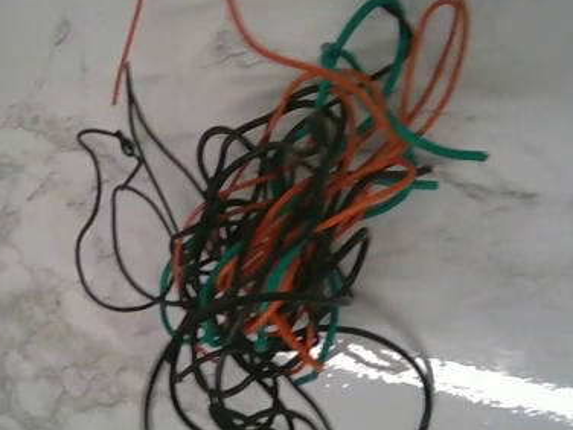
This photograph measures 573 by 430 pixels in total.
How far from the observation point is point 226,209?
213 millimetres

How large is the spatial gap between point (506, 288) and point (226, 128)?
0.114 metres

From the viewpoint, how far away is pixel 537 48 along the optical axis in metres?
0.185

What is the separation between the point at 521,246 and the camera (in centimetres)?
19.6

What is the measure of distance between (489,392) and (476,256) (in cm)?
4.7

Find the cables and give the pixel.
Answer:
[265, 255]

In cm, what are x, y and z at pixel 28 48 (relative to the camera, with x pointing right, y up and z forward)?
(-12.1, 7.8, 27.3)

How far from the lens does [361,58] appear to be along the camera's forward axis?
0.207 m

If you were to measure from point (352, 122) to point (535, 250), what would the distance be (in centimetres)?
6.9

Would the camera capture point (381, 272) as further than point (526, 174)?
Yes

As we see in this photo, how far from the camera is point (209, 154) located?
24.0 centimetres

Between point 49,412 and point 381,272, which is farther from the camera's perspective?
point 49,412

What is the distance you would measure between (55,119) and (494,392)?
0.216 meters

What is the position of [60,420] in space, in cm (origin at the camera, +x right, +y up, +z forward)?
(-12.3, -11.2, 31.2)

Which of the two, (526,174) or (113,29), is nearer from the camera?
(526,174)

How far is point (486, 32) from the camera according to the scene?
0.189m

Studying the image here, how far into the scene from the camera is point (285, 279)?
18.6 centimetres

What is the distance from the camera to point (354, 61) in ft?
0.677
